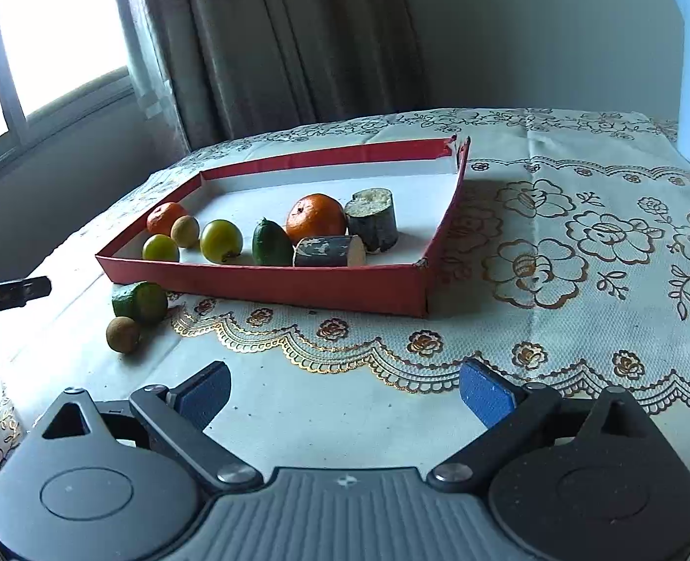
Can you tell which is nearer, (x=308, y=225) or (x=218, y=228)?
(x=308, y=225)

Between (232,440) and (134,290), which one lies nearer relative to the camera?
(232,440)

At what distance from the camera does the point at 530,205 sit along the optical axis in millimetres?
257

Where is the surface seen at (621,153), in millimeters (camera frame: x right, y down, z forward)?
(303, -138, 303)

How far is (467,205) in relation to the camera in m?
0.28

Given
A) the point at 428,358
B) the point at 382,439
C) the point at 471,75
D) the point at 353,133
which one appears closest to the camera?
the point at 382,439

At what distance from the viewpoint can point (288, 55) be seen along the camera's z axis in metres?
0.83

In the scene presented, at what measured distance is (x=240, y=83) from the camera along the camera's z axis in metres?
0.78

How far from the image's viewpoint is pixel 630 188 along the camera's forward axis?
0.807ft

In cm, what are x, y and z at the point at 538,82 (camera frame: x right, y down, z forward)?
(57.8, -58.7, 87.3)

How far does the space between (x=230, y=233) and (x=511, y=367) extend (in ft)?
0.71

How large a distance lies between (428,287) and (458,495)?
14.5 cm

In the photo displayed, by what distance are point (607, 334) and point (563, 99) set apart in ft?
3.37

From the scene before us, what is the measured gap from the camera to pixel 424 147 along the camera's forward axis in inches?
12.53

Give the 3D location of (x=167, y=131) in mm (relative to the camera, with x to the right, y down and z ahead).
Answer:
(-440, -367, 786)

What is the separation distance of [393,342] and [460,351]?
0.114 ft

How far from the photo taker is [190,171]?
0.58 m

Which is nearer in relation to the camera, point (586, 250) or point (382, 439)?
point (382, 439)

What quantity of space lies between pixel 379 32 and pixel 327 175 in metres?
0.97

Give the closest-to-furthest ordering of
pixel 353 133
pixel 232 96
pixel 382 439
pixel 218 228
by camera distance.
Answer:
pixel 382 439, pixel 218 228, pixel 353 133, pixel 232 96

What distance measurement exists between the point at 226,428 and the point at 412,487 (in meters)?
0.14

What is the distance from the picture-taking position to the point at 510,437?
0.218 feet

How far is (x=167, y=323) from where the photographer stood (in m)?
0.24
